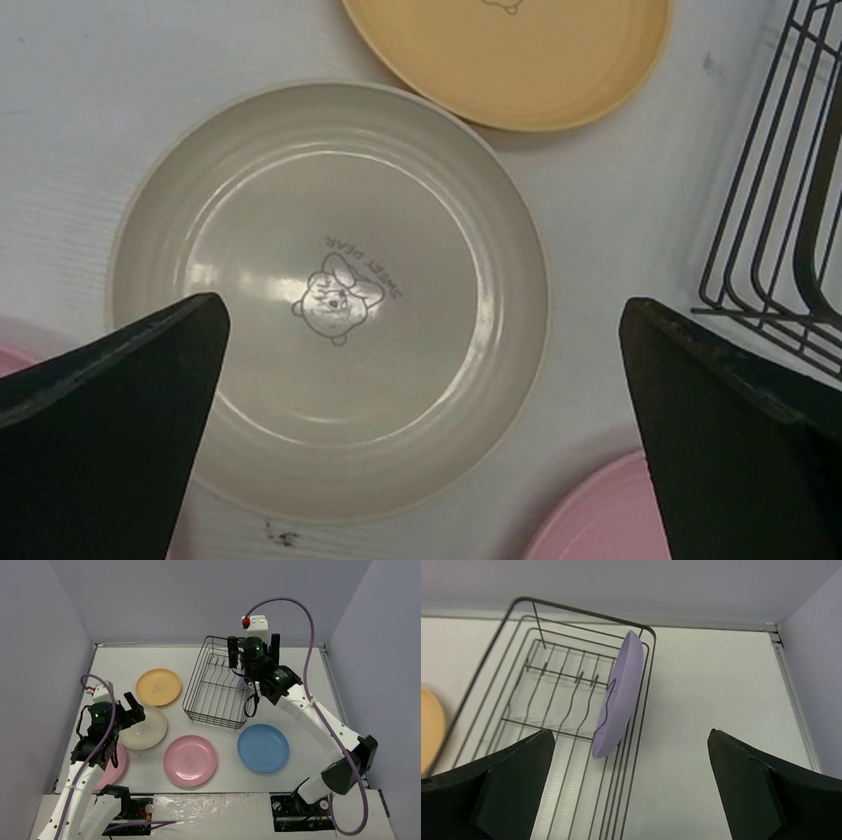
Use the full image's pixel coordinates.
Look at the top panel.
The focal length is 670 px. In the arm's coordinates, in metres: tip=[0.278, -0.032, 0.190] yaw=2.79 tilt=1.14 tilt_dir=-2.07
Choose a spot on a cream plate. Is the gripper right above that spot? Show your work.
Cream plate: at (335, 289)
Where the gripper would land: (318, 350)
Error right in the picture ≈ 0.006 m
Error up in the picture ≈ 0.029 m
Picture right, in the arm's axes = (cos(yaw), sin(yaw)) = (cos(2.79), sin(2.79)) = (-0.939, 0.344)
Picture up, in the arm's axes = (-sin(yaw), cos(yaw)) = (-0.344, -0.939)
Move = error right × picture right + error up × picture up = 0.006 × (-0.939, 0.344) + 0.029 × (-0.344, -0.939) = (-0.016, -0.025) m
New position = tip + move = (0.278, -0.032) + (-0.016, -0.025) = (0.262, -0.057) m
Length of the move = √((-0.016)² + (-0.025)²) = 0.030 m
Lined up (within 0.02 m)? 0.030 ≥ 0.02, so no
